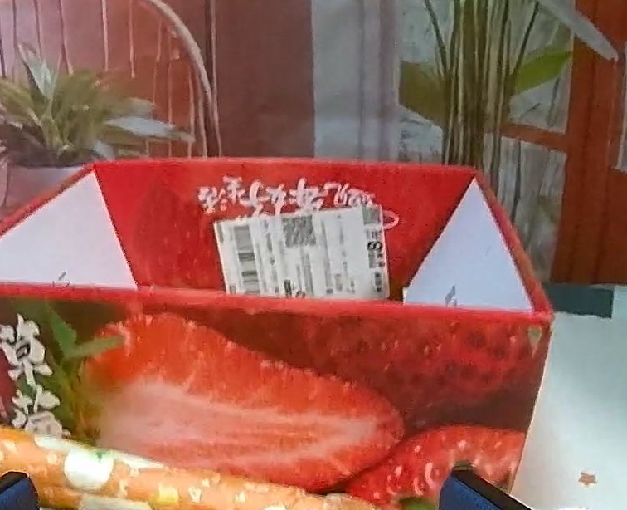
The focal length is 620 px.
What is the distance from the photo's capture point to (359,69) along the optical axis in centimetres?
64.8

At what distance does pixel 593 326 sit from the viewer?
49.2cm

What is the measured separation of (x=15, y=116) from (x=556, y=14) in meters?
0.648

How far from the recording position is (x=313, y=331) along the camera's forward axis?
0.255m

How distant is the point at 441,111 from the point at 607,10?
0.223 metres

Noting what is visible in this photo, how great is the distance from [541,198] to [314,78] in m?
0.281

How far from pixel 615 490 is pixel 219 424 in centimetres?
23.4

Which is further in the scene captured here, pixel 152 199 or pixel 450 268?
pixel 152 199

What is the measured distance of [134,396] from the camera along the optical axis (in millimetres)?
281

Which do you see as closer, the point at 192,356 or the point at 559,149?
the point at 192,356

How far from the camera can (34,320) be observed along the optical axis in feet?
0.890

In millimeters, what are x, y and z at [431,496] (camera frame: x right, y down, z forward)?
(60, 116, 285)

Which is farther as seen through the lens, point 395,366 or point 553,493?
point 553,493

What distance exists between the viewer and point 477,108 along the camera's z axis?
0.643 m

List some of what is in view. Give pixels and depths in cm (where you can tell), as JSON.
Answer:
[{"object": "folded orange floral cloth", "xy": [169, 489]}, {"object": "red strawberry-print box", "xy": [252, 381], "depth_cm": 26.9}]

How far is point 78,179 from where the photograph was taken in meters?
0.454

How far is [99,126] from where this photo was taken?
707mm

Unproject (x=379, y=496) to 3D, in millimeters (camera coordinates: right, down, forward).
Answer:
(34, 117, 288)
